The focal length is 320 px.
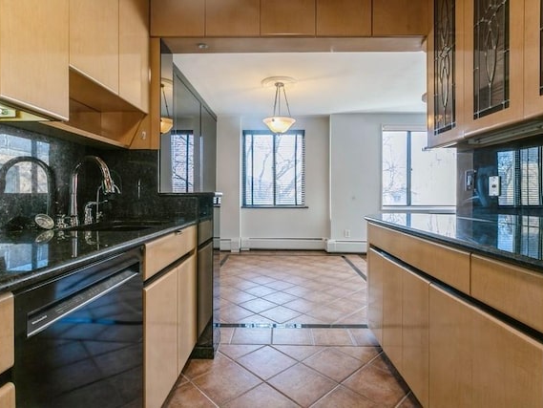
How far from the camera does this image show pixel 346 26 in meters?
2.01

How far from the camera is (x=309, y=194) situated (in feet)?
19.6

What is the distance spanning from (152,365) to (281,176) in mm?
4943

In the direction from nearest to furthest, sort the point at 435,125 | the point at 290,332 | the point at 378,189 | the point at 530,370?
1. the point at 530,370
2. the point at 435,125
3. the point at 290,332
4. the point at 378,189

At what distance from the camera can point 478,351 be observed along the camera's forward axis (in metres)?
0.99

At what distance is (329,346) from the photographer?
222 centimetres

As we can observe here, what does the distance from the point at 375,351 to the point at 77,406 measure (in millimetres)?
1839

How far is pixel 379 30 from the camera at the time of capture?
2.02 metres

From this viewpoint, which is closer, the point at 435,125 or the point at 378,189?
the point at 435,125

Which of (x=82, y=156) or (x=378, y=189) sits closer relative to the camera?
(x=82, y=156)

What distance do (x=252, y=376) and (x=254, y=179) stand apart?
452 centimetres

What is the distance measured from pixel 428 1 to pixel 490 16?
2.28ft

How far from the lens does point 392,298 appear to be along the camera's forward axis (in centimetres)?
177

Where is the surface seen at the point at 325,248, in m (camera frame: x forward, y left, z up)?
(5.88, -1.02, -0.84)

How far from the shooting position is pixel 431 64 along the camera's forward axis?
2.03m

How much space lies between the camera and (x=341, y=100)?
4825 millimetres

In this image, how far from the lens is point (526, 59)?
120 cm

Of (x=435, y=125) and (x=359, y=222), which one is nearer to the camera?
(x=435, y=125)

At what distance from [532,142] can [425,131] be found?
4.30m

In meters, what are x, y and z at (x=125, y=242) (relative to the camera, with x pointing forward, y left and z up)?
(1.12, 0.52, -0.13)

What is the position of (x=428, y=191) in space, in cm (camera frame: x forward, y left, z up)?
(574, -289, 23)

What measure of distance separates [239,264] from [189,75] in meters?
2.74

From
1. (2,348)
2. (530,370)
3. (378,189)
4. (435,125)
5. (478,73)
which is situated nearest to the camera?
(2,348)
